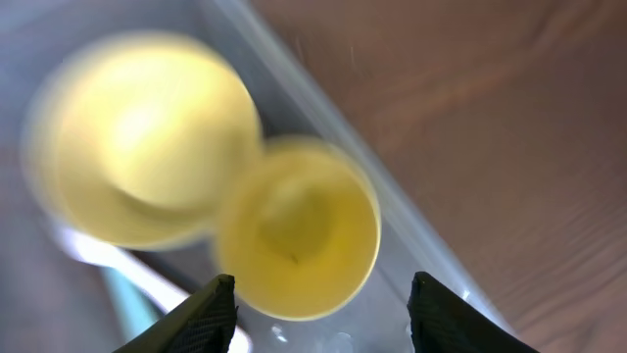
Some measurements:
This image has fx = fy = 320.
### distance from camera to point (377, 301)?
About 23.1 cm.

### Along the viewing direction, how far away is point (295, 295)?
Approximately 16.5 cm.

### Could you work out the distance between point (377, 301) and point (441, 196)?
It's about 9.5 cm.

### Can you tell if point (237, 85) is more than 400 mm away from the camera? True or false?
False.

